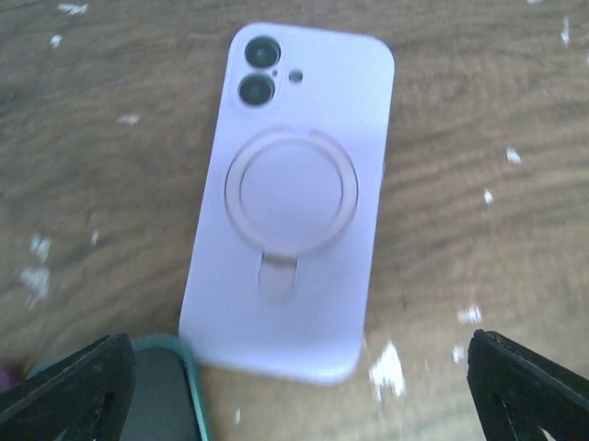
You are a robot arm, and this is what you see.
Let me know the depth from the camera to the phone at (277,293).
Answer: approx. 14.8 centimeters
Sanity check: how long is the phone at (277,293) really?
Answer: approx. 15.1 centimeters
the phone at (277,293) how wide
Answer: approx. 7.4 centimeters
